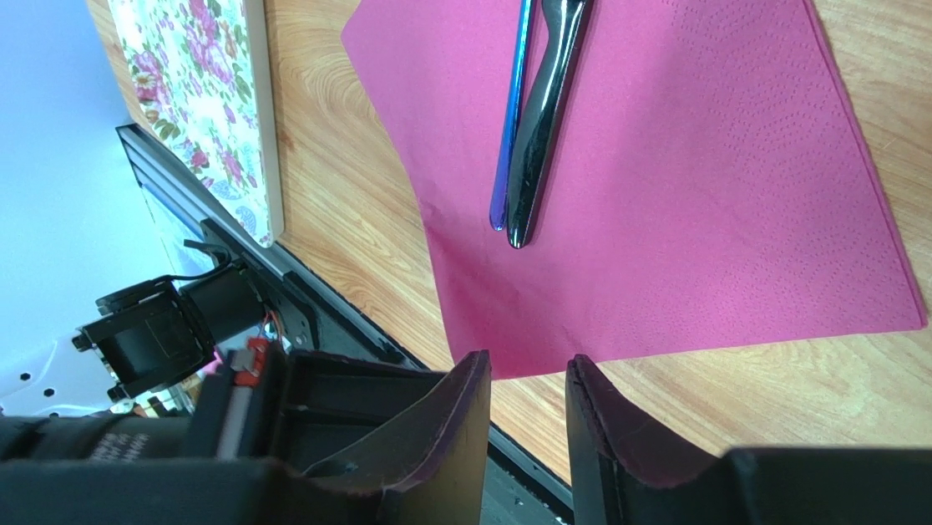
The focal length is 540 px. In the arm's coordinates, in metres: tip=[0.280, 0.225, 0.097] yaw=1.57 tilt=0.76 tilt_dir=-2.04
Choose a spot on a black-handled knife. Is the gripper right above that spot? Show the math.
Black-handled knife: at (539, 115)
Going straight down, the gripper lands at: (671, 251)
Error right in the picture ≈ -0.058 m
Error up in the picture ≈ 0.043 m
Picture right, in the arm's axes = (cos(yaw), sin(yaw)) = (cos(1.57), sin(1.57)) = (0.001, 1.000)
Picture up, in the arm's axes = (-sin(yaw), cos(yaw)) = (-1.000, 0.001)
Move = error right × picture right + error up × picture up = -0.058 × (0.001, 1.000) + 0.043 × (-1.000, 0.001) = (-0.043, -0.058) m
New position = tip + move = (0.280, 0.225) + (-0.043, -0.058) = (0.237, 0.167) m
Length of the move = √((-0.043)² + (-0.058)²) = 0.072 m
Lined up (within 0.02 m)? 0.072 ≥ 0.02, so no
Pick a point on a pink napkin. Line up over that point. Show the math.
Pink napkin: at (718, 243)
Going straight down, the gripper lands at: (671, 251)
Error right in the picture ≈ 0.018 m
Error up in the picture ≈ 0.008 m
Picture right, in the arm's axes = (cos(yaw), sin(yaw)) = (cos(1.57), sin(1.57)) = (0.001, 1.000)
Picture up, in the arm's axes = (-sin(yaw), cos(yaw)) = (-1.000, 0.001)
Move = error right × picture right + error up × picture up = 0.018 × (0.001, 1.000) + 0.008 × (-1.000, 0.001) = (-0.008, 0.018) m
New position = tip + move = (0.280, 0.225) + (-0.008, 0.018) = (0.272, 0.243) m
Length of the move = √((-0.008)² + 0.018²) = 0.01970 m
Lined up already (within 0.02 m)? 0.01970 < 0.02, so yes
